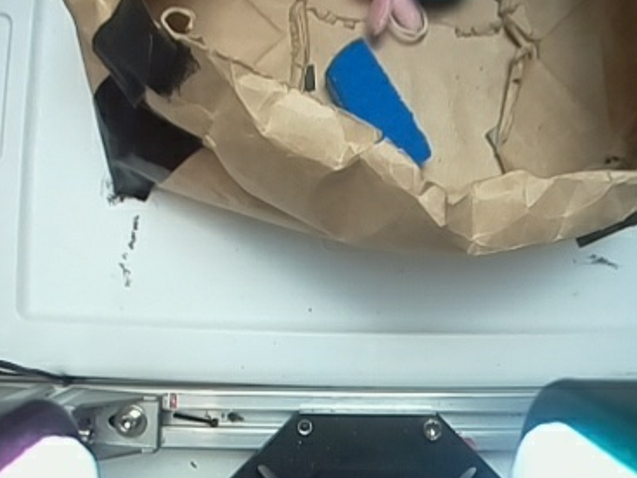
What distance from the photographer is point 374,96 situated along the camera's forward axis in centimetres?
27.0

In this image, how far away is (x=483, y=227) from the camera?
0.588ft

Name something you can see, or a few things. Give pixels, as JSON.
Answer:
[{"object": "white lid", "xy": [364, 302]}]

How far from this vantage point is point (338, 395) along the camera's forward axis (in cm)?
28.2

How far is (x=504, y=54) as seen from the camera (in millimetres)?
287

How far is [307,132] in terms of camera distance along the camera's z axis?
0.17m

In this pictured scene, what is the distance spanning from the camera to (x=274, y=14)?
28.7 cm
